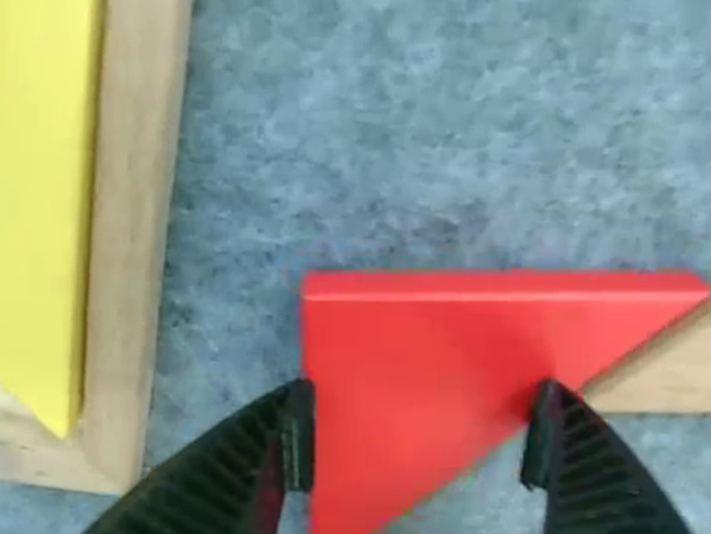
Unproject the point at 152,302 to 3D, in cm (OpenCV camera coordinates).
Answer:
(-3.4, 0.6, 11.5)

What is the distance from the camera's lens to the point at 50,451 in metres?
0.131

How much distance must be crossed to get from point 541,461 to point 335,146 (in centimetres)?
5.9

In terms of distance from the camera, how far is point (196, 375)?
0.417 ft

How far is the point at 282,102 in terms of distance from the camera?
105mm

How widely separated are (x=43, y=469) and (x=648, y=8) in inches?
5.20

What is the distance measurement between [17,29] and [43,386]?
0.059 meters

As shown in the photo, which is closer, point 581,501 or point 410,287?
point 581,501

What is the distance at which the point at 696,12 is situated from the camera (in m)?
0.099

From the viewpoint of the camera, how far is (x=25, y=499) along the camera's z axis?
141 mm

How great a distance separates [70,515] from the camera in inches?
5.62

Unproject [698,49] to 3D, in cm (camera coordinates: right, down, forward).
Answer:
(5.1, -3.2, 10.1)

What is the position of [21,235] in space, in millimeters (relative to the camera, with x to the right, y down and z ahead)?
(-52, -5, 107)

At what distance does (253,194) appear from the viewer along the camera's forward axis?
11.2cm

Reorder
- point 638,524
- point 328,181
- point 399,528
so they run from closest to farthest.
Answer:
point 638,524, point 328,181, point 399,528

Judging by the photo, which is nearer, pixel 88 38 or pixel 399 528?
pixel 88 38

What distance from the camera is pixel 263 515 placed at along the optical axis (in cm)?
9.8

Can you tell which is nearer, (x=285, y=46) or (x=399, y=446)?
(x=285, y=46)

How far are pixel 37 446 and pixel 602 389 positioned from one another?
0.348 ft

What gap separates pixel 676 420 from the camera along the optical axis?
13.0cm

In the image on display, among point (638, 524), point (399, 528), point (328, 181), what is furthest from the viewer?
point (399, 528)

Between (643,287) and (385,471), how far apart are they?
0.058 m

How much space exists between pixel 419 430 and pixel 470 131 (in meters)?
0.055
